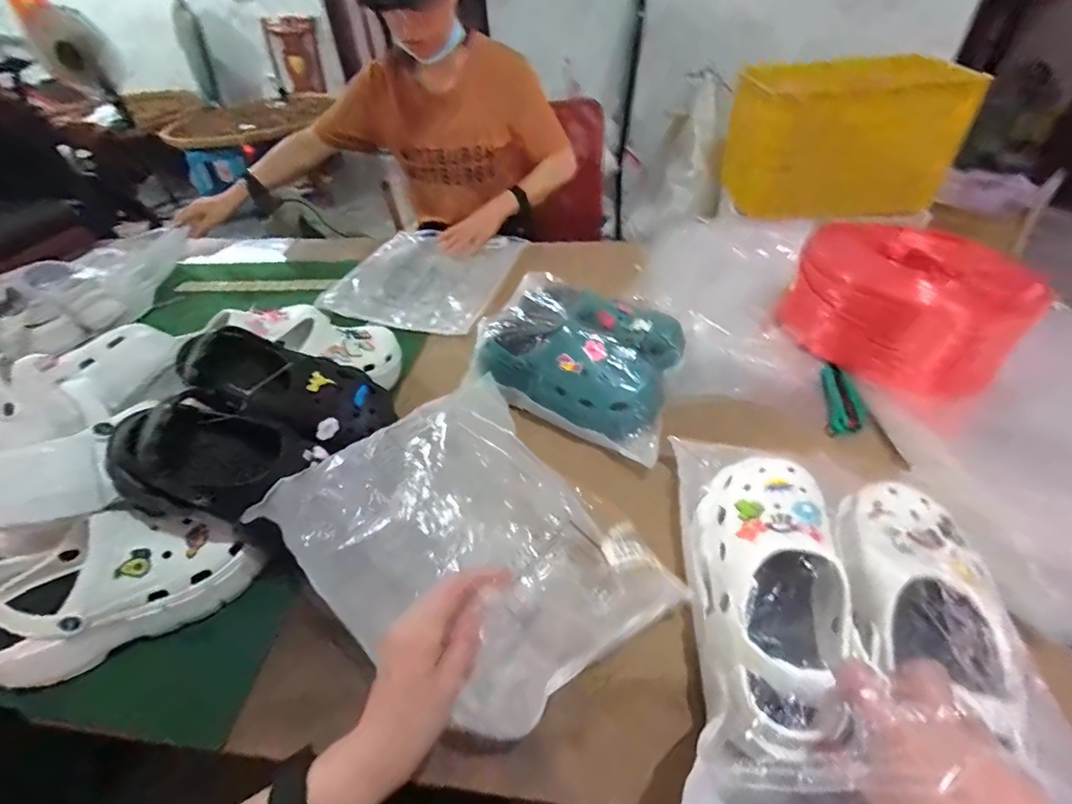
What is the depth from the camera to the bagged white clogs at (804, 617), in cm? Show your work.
Opposite edges: (683, 786), (1071, 784)
Real size parallel to the image plane: about 31.6 cm
Size in pixels = sqrt((1071 - 683)^2 + (786 - 784)^2) = 388 px
Focal length: about 480 px
Distance = focal length * real size / size in pixels = 480 * 31.6 / 388 = 39.1 cm
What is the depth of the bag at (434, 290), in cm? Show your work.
Opposite edges: (317, 306), (526, 243)
Real size parallel to the image plane: about 44.3 cm
Size in pixels = sqrt((526 - 317)^2 + (306 - 243)^2) = 218 px
Distance = focal length * real size / size in pixels = 480 * 44.3 / 218 = 97.5 cm
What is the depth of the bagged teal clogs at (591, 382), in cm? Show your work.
Opposite edges: (480, 325), (663, 405)
Real size parallel to the image plane: about 27.3 cm
Size in pixels = sqrt((663 - 480)^2 + (405 - 325)^2) = 200 px
Distance = focal length * real size / size in pixels = 480 * 27.3 / 200 = 65.5 cm
